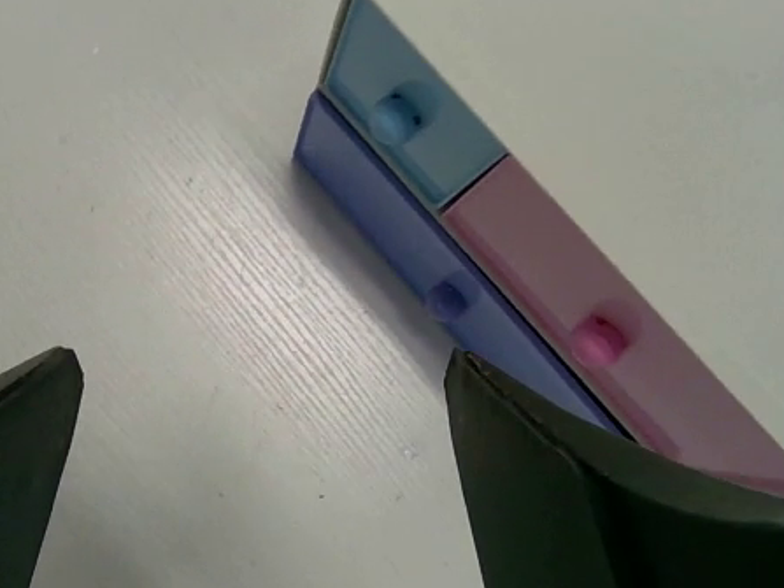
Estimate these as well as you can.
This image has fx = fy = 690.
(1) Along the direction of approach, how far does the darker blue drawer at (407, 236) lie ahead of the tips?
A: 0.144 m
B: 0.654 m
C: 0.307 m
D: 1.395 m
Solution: A
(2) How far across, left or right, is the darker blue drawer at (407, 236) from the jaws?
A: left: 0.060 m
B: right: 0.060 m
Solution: B
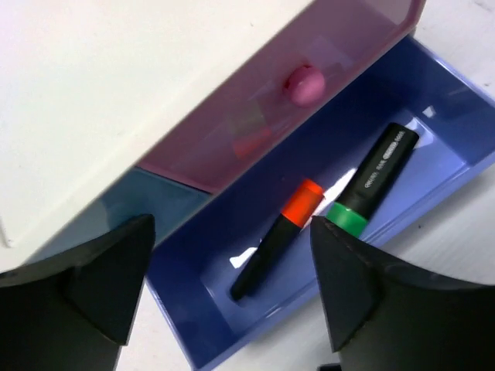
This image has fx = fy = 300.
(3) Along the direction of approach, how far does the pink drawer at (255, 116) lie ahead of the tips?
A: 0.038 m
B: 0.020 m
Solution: A
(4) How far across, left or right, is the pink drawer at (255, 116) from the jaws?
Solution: right: 0.012 m
